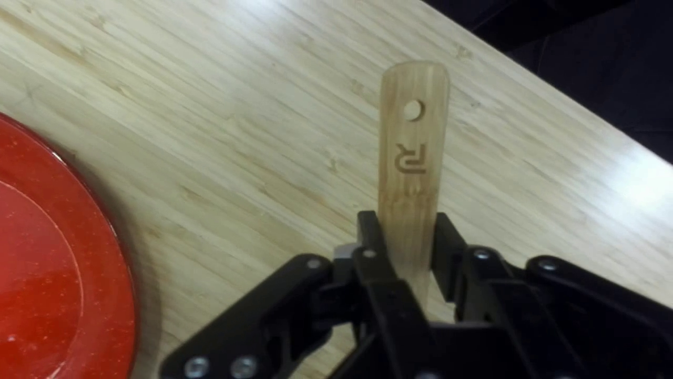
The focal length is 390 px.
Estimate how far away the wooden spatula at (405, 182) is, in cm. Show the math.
Real size ≈ 2.3 cm
Edge pixels: (379, 181), (439, 185)
Size in pixels = √((439 - 379)² + (185 - 181)²) = 60 px
Depth = focal length · real size / size in pixels = 390 · 2.3 / 60 = 14.9 cm
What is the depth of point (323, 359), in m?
0.263
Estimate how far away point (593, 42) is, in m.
1.078
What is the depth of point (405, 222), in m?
0.155
